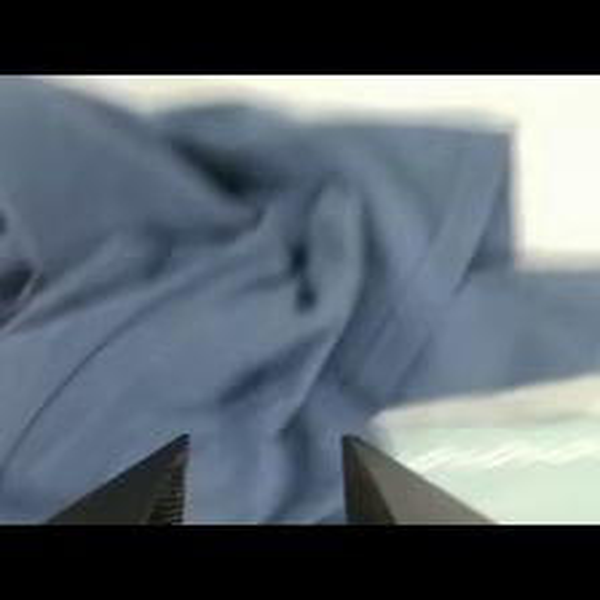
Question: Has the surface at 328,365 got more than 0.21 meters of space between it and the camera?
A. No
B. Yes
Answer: B

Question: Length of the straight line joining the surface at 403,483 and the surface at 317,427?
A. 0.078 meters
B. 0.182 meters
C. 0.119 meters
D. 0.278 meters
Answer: B

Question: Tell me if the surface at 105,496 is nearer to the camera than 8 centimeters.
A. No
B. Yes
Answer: A

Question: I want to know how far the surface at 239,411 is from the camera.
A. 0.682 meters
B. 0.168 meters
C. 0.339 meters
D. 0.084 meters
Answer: C

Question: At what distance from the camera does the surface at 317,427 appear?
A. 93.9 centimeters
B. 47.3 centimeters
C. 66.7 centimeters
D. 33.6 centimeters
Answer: D

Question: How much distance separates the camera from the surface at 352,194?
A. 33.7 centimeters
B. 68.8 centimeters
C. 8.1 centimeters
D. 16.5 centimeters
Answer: A

